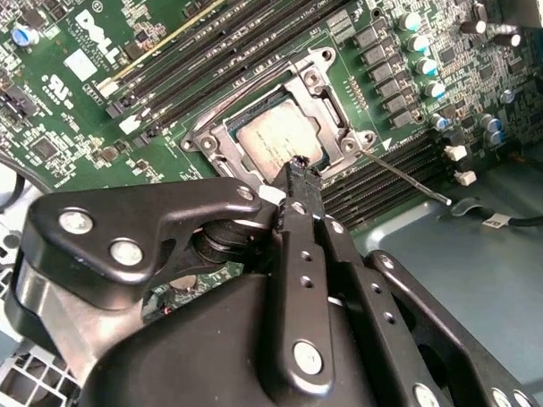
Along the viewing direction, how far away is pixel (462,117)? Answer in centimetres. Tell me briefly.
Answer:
Roughly 21.4 cm.
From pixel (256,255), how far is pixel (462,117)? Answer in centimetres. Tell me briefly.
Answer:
Close to 17.0 cm.
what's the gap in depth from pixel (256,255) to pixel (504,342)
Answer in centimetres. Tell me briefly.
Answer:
Around 3.9 cm, I think.
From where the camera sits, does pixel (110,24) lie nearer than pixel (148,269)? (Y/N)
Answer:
N
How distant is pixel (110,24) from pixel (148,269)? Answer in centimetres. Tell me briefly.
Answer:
Close to 16.3 cm.
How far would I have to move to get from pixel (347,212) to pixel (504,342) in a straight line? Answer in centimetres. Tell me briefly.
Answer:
Just about 11.4 cm.
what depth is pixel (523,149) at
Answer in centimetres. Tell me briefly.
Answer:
Roughly 22.6 cm from the viewpoint.
